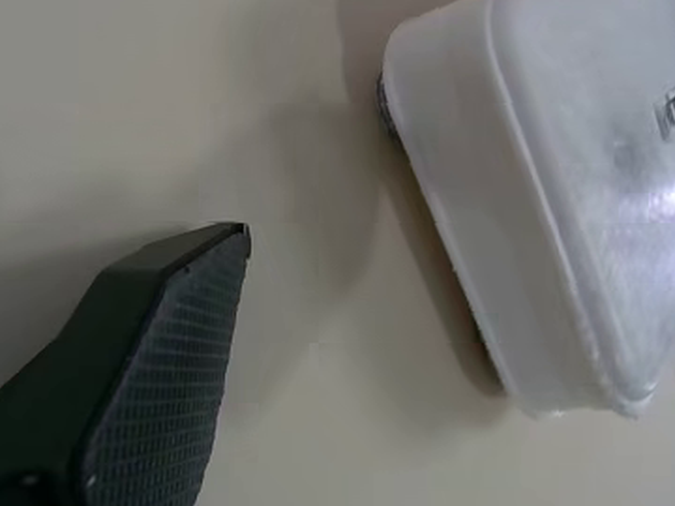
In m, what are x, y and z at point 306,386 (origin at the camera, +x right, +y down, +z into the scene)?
(-0.004, 0.020, 0.114)

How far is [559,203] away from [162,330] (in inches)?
2.85

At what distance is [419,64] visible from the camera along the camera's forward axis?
0.414 feet

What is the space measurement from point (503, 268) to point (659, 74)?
3.43 inches

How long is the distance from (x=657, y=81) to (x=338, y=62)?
0.09 metres

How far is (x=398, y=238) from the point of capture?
0.14 metres

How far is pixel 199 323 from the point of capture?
84 mm

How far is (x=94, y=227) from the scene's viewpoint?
9.6 cm

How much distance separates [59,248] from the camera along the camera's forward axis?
0.09 meters

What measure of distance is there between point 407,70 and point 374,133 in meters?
0.01

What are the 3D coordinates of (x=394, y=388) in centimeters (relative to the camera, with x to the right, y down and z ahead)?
(1.0, 2.3, 13.0)

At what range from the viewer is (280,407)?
0.356 feet

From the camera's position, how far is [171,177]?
0.10 meters

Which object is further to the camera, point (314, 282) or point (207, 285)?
point (314, 282)

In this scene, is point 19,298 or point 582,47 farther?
point 582,47

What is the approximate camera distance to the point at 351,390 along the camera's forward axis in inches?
4.77

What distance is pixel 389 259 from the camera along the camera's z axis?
134 millimetres

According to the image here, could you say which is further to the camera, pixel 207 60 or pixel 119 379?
pixel 207 60

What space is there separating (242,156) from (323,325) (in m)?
0.03

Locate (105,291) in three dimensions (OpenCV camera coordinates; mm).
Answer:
(-22, 4, 76)

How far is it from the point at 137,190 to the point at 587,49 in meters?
0.09
